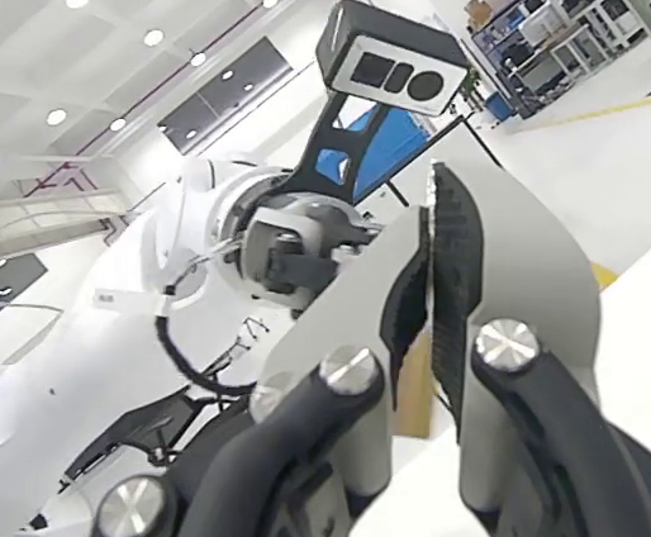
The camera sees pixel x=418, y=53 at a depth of 0.9 ft.
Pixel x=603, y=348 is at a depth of 1.8 ft.
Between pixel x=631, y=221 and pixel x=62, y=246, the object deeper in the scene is pixel x=62, y=246.
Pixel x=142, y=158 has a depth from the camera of 24.0 ft.
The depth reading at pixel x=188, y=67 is 23.4 ft.
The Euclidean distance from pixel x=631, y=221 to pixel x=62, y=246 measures 20.7 ft.
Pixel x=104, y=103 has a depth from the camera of 23.7 ft.
